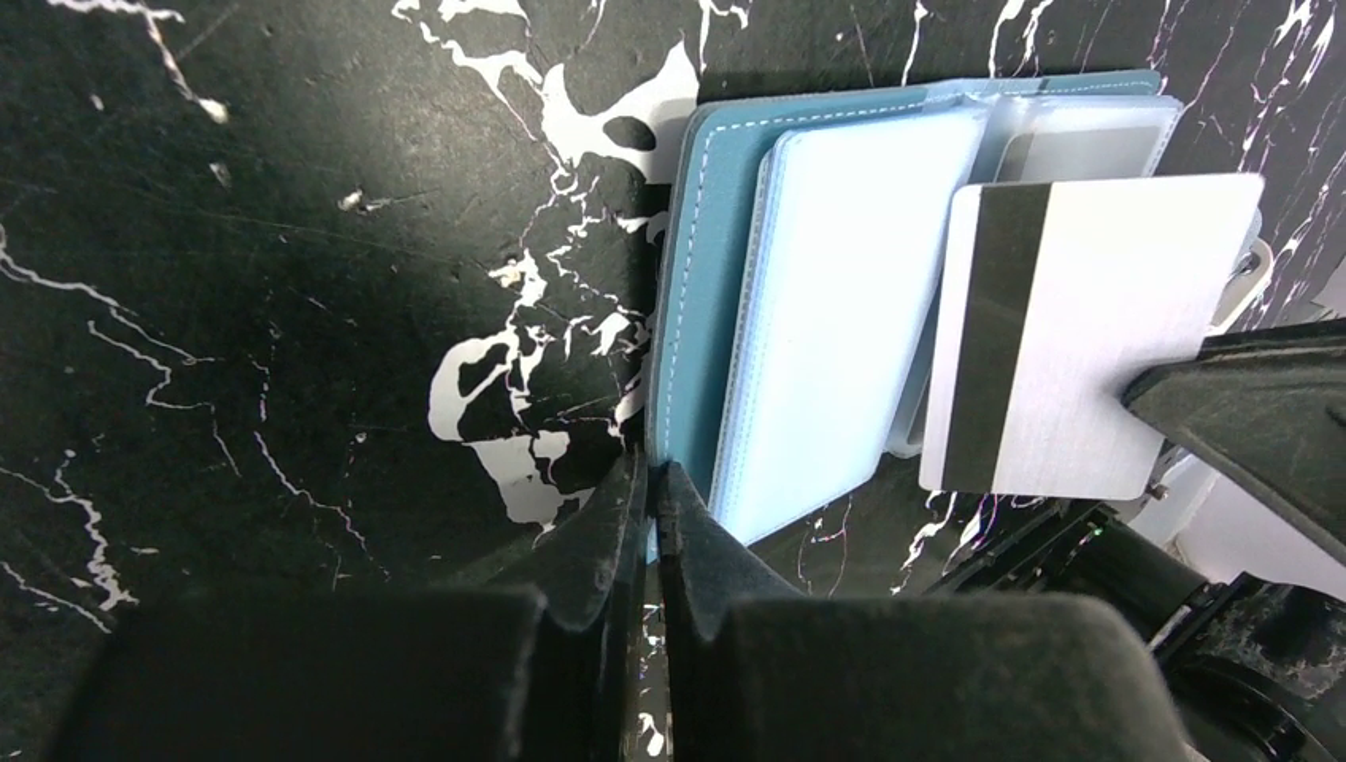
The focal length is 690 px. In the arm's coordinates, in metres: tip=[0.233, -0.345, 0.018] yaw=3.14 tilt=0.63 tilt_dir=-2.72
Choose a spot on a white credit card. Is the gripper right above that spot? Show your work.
White credit card: pixel (1086, 262)
Where the gripper would land: (642, 461)
Gap right in the picture ~ 0.087 m
Gap up in the picture ~ 0.040 m
Picture right, in the arm's axes = (cos(yaw), sin(yaw)) = (cos(3.14), sin(3.14)) = (-1.000, 0.002)
Picture up, in the arm's axes = (-sin(yaw), cos(yaw)) = (-0.002, -1.000)
Move = gap right * picture right + gap up * picture up = 0.087 * (-1.000, 0.002) + 0.040 * (-0.002, -1.000) = (-0.087, -0.040) m
New position = tip + move = (0.233, -0.345) + (-0.087, -0.040) = (0.146, -0.385) m
Length of the move = sqrt((-0.087)**2 + (-0.040)**2) = 0.096 m
Lined up (within 0.02 m)? 0.096 >= 0.02, so no
